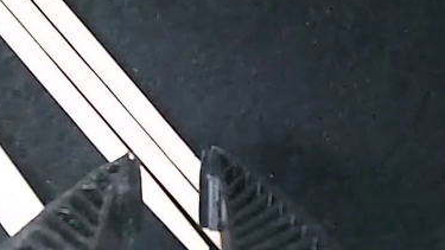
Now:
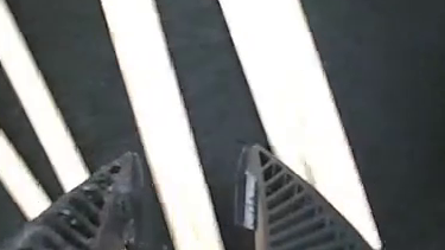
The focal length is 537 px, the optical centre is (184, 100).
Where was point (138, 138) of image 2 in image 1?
out of view
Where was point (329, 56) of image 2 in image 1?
[135, 61]
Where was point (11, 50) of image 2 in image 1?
out of view
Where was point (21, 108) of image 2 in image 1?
out of view
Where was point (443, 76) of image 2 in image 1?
[251, 40]
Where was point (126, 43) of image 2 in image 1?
out of view
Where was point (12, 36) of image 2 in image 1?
out of view
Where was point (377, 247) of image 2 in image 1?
hidden
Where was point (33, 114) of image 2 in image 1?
out of view
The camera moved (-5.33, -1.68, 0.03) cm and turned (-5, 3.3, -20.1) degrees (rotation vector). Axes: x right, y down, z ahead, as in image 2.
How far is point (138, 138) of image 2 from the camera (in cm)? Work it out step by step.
Match in image 1: out of view, so can't triangulate
Estimated depth ≈ 14.1 cm
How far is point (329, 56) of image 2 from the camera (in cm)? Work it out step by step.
Match in image 1: (135, 61)
Lens distortion: small
Corrected for the turn = (135, 61) rotated by (5, -3.3, 20.1) degrees = (128, -6)
Shift in x = 128 - 329 = -201 px
Pixels from centre = 128 - 184 = -56 px
Depth = (focal length × move right - pixels from centre × move ahead) / shift = (537 × (-5.33) - (-56) × 0.03) / (-201) = (-2862.21 - (-1.68)) / (-201) = -2860.53 / (-201) = 14.2 cm
